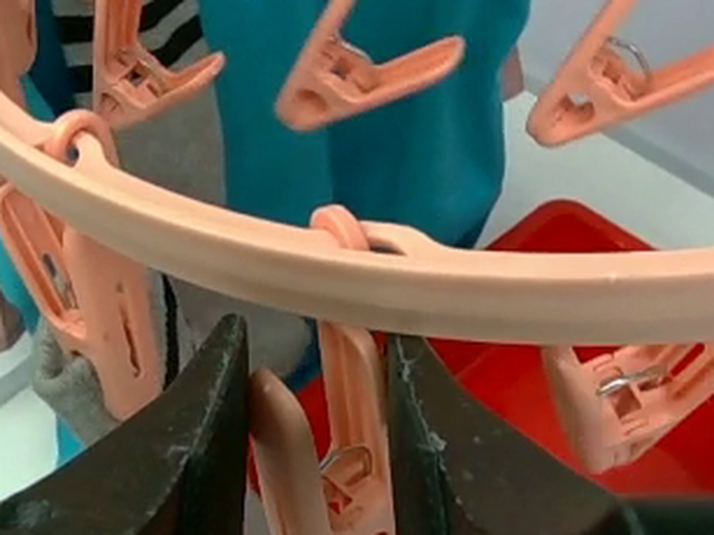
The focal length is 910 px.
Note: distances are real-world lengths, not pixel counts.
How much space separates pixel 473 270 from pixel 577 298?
14mm

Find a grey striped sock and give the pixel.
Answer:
(198, 154)

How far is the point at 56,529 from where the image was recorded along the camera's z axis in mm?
71

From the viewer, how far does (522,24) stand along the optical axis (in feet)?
1.436

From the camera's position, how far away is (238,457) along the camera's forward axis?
0.115 metres

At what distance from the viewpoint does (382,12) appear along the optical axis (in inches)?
16.57

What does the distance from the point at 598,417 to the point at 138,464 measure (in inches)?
3.58

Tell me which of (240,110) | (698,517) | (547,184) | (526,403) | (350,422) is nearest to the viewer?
(698,517)

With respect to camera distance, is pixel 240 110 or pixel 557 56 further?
pixel 557 56

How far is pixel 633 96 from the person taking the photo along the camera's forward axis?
0.202m

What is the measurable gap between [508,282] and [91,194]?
0.066 metres

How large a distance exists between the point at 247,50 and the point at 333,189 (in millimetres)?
115

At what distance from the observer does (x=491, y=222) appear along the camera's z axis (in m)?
0.682

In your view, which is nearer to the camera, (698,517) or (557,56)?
(698,517)

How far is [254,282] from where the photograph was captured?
133 mm

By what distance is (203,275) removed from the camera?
0.446 feet

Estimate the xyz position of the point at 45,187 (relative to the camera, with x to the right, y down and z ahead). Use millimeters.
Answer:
(-52, -13, 148)

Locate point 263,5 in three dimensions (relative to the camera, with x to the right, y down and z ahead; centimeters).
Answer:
(-4.1, -11.5, 39.4)
